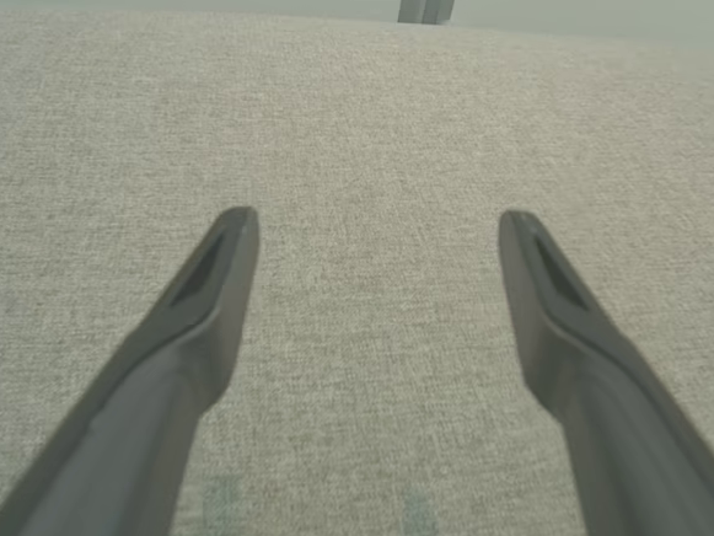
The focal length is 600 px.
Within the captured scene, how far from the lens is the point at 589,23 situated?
2.464 feet

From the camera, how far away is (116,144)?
235 millimetres

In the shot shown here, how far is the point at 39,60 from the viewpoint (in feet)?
0.912

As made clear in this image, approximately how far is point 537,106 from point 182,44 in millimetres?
192

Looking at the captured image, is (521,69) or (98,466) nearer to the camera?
(98,466)

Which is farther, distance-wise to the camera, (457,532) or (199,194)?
(199,194)

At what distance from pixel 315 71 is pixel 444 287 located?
0.155m

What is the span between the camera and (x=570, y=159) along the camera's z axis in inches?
10.56

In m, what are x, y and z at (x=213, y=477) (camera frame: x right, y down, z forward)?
(-0.035, 0.051, 0.153)

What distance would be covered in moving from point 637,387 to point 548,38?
0.377m

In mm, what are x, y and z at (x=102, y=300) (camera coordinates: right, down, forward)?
(-76, 9, 182)

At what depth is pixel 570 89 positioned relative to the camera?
0.325m

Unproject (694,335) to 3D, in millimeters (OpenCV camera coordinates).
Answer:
(114, 22, 204)

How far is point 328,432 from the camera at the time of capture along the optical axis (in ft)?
0.540

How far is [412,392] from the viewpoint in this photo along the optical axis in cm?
17.5

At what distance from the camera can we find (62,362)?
0.168 m

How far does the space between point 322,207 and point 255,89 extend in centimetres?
9.1

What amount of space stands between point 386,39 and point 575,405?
317 mm

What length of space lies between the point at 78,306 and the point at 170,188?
5.9 centimetres

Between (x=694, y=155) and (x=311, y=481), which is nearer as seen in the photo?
(x=311, y=481)

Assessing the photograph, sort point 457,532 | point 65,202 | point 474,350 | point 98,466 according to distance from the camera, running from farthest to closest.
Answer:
point 65,202, point 474,350, point 457,532, point 98,466

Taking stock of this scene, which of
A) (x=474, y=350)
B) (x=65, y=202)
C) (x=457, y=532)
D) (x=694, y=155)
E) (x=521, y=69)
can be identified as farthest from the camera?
(x=521, y=69)

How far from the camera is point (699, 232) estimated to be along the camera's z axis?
0.242m
